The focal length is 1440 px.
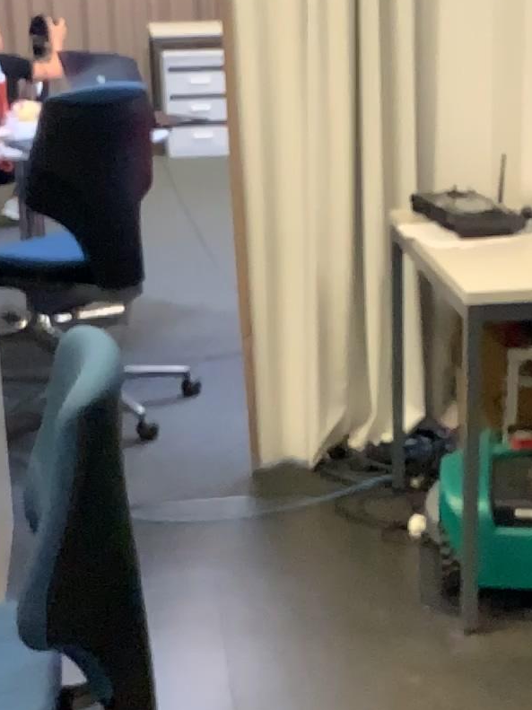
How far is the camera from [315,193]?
373cm

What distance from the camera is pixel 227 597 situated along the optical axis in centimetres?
319

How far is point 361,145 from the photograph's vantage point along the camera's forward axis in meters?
3.71

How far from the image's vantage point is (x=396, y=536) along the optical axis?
3.47 m

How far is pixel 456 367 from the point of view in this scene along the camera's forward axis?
12.6ft

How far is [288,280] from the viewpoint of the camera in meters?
3.72

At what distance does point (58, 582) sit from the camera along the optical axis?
1.89 meters

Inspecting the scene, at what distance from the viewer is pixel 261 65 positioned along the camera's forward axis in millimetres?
3571
